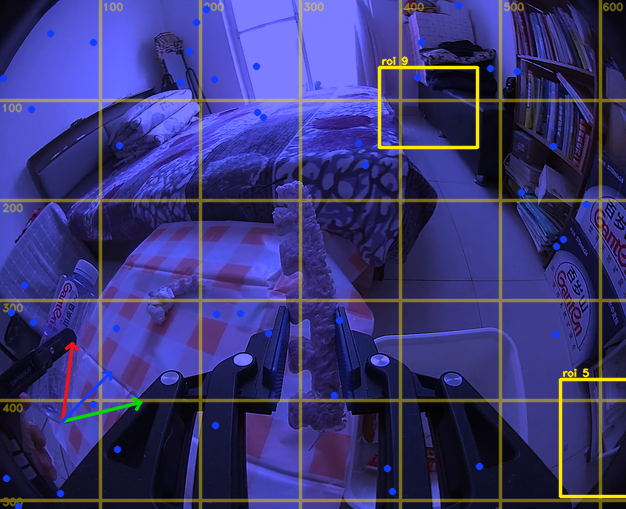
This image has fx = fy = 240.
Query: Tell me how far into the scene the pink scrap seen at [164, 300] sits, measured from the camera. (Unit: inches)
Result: 13.9 inches
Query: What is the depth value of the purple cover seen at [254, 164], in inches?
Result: 20.4 inches
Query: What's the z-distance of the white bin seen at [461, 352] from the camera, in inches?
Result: 10.5 inches
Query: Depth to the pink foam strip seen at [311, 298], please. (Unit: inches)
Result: 4.7 inches
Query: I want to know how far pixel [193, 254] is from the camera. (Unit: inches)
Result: 17.8 inches
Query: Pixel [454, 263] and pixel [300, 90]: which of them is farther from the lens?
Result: pixel [300, 90]
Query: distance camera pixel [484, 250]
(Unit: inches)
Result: 26.1 inches
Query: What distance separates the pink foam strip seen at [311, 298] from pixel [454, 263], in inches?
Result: 27.2 inches
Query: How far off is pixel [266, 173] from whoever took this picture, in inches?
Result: 19.5 inches
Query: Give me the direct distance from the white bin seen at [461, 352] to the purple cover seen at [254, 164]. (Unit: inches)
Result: 21.4 inches
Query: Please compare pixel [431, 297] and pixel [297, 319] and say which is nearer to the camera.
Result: pixel [297, 319]
